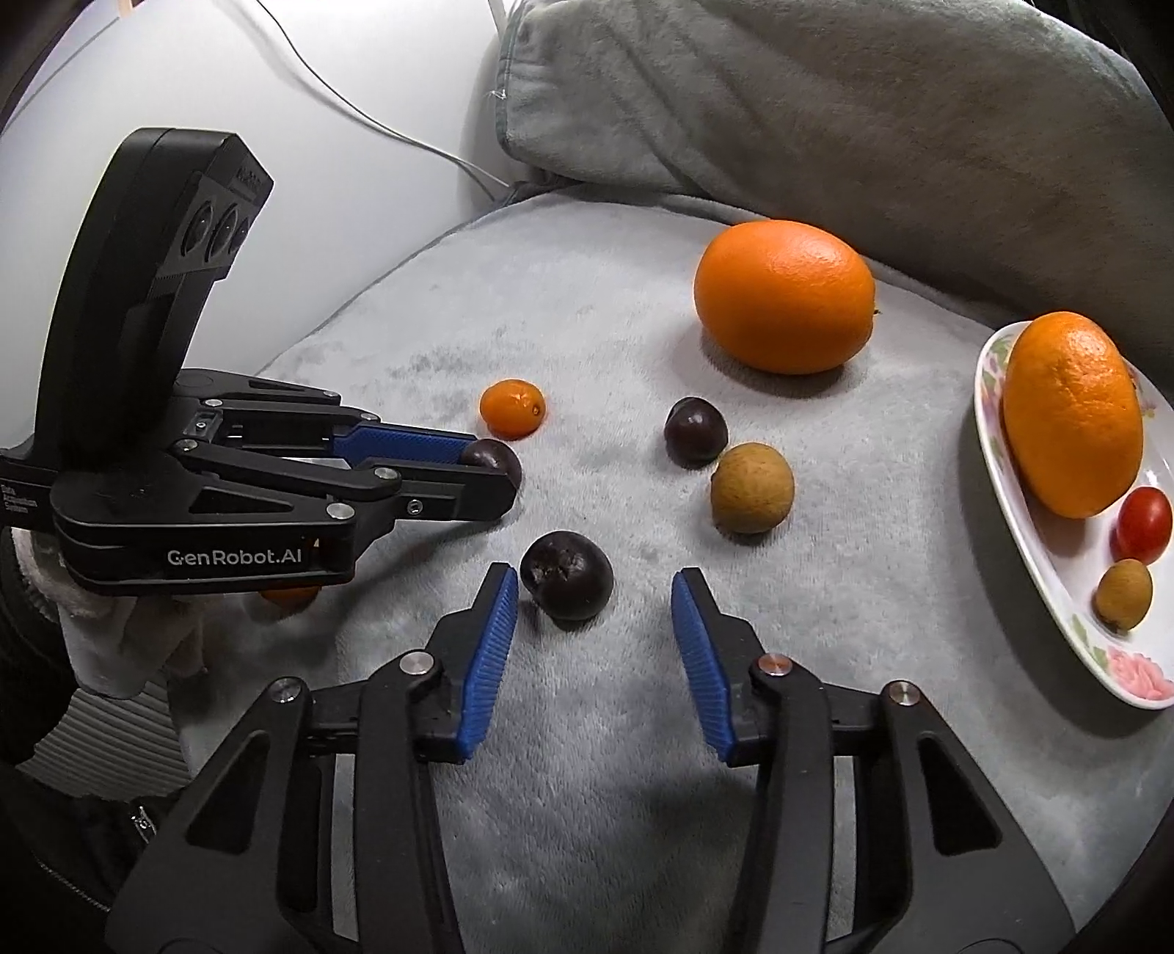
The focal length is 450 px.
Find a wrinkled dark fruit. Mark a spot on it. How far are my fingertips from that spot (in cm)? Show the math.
Where the fingertips would meet: at (593, 587), depth ≈ 12.9 cm
Wrinkled dark fruit: at (566, 575), depth ≈ 11.9 cm
Ahead = object depth - fingertip depth = 11.9 - 12.9 = -1.0 cm
Right of the fingertips ≈ -0.7 cm
Down from the fingertips ≈ -0.6 cm
Total distance = √(ahead² + right² + down²) = √((-1.0)² + (-0.7)² + (-0.6)²) = 1.4 cm
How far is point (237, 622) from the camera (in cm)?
14.9
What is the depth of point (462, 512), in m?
0.144
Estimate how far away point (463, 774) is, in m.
0.103
